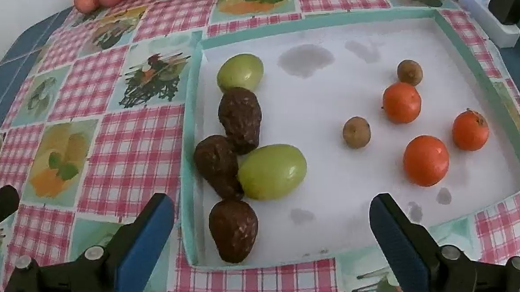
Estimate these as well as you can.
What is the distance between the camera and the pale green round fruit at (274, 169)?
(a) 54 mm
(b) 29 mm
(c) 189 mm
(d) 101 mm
c
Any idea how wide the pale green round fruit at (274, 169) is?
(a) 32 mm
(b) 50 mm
b
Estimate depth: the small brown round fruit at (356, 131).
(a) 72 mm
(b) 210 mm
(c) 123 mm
b
